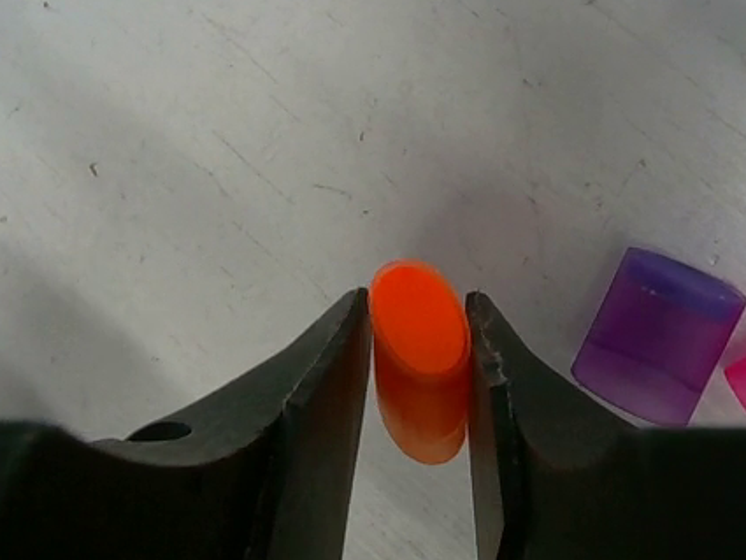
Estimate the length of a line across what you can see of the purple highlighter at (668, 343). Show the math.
Physical size ≈ 2.5 cm
Opposite edges: (598, 310), (714, 365)
Size in the image = √((714 - 598)² + (365 - 310)²) = 128 px
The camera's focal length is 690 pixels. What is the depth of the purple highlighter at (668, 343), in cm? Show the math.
Distance = focal length × physical size / size in the image = 690 × 2.5 / 128 = 13.5 cm
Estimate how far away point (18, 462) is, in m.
0.033
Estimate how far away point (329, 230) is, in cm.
17.6
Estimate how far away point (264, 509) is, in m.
0.063
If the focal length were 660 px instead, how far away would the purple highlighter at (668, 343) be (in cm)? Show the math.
Distance = focal length × physical size / size in the image = 660 × 2.5 / 128 = 12.9 cm
